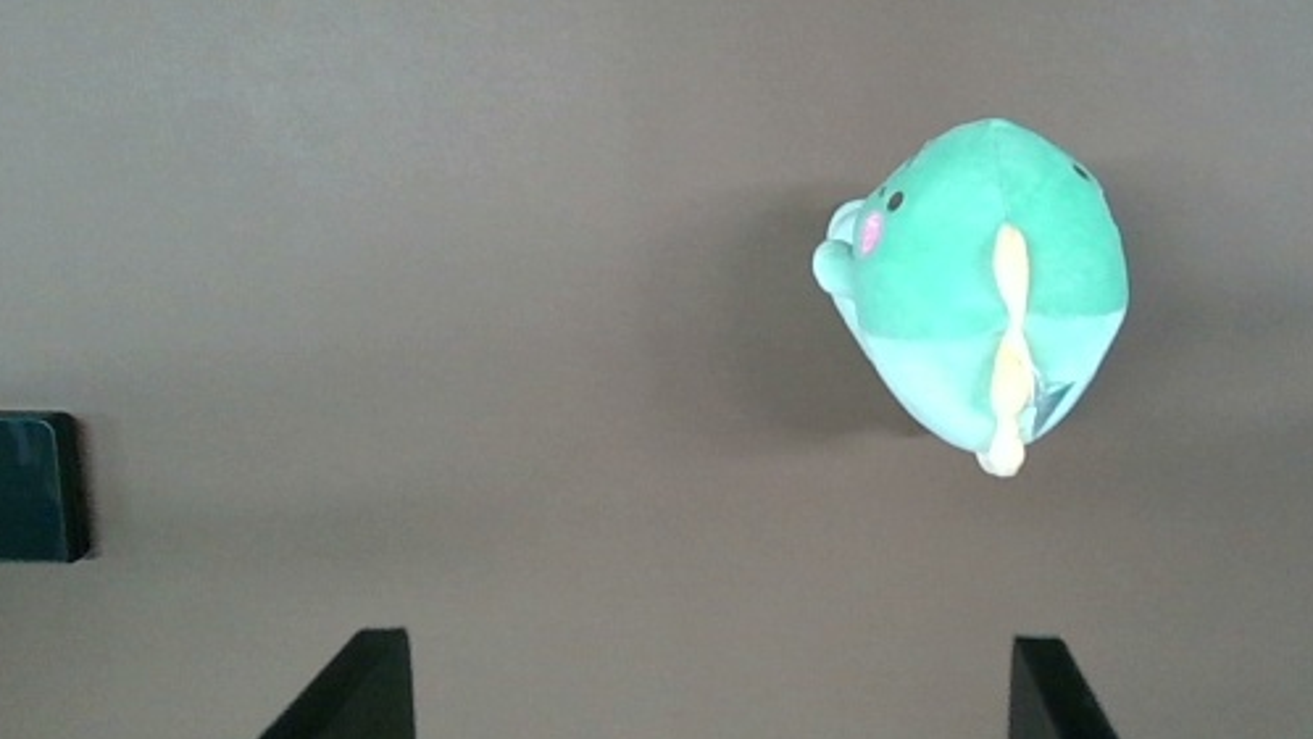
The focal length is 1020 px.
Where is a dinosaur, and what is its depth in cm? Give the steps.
Pixel: (988, 290)
Edge pixels: (885, 382), (1093, 174)
Apparent size = sqrt((1093 - 885)^2 + (382 - 174)^2) = 294 px
True size: about 11.0 cm
Depth = focal length * true size / apparent size = 1020 * 11.0 / 294 = 38.2 cm
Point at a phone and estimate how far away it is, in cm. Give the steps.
Pixel: (11, 485)
Edge pixels: (17, 411), (17, 561)
Apparent size = 561 - 411 = 150 px
True size: about 8.6 cm
Depth = focal length * true size / apparent size = 1020 * 8.6 / 150 = 58.5 cm
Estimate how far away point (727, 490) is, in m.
0.557
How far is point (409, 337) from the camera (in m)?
0.552
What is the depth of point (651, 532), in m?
0.562
